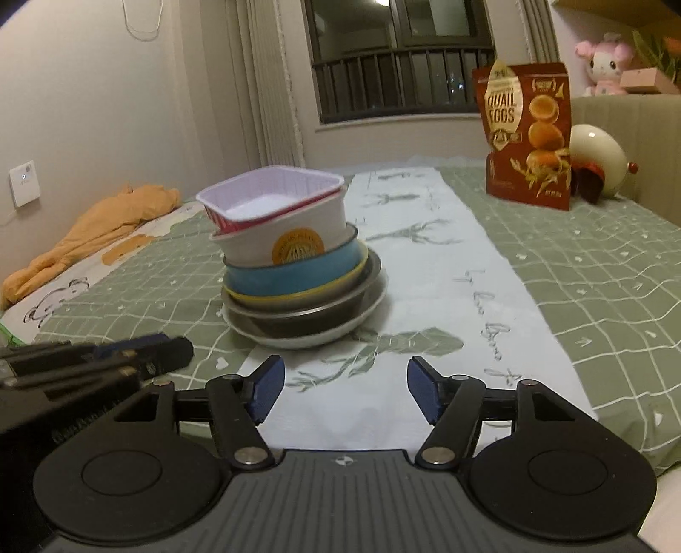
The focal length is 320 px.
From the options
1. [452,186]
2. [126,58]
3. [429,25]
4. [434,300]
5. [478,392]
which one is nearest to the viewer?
[478,392]

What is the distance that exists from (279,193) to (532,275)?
0.324 m

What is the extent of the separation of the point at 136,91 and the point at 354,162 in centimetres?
154.3

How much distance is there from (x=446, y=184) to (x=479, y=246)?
1.490ft

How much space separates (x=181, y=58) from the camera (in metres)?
1.283

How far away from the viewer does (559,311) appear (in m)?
0.271

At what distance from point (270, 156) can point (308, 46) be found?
91.0 centimetres

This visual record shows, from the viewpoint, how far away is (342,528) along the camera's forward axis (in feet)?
0.123

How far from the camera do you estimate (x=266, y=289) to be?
0.257 metres

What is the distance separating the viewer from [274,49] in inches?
70.75

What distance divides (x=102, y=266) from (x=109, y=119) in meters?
0.839

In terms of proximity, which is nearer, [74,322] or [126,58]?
[74,322]

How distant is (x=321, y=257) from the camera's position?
0.256 m

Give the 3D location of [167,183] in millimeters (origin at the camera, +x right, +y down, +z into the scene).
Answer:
(-927, -547, 1399)

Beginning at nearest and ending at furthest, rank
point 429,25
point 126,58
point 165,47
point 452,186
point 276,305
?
point 276,305, point 452,186, point 126,58, point 165,47, point 429,25

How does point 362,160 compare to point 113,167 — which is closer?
point 113,167

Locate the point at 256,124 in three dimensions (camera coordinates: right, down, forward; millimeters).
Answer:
(-652, -1208, 2044)

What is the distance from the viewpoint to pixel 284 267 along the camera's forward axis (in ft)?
0.820

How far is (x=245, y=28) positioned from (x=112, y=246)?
202.6 centimetres

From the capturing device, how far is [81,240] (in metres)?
0.801

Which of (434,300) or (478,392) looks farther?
(434,300)

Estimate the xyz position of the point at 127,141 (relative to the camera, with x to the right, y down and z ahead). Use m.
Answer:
(-1.004, -0.683, 1.091)

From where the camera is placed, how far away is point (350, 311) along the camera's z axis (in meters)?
0.272
